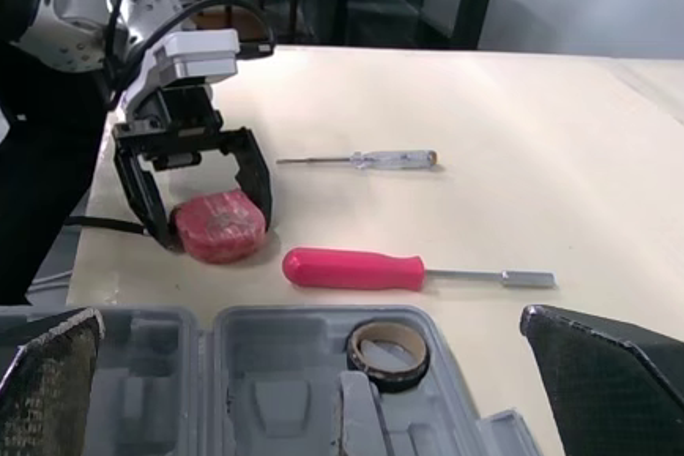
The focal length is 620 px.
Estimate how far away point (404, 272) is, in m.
0.369
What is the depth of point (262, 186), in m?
0.415
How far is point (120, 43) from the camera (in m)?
0.415
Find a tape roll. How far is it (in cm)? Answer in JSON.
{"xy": [371, 341], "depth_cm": 33.0}
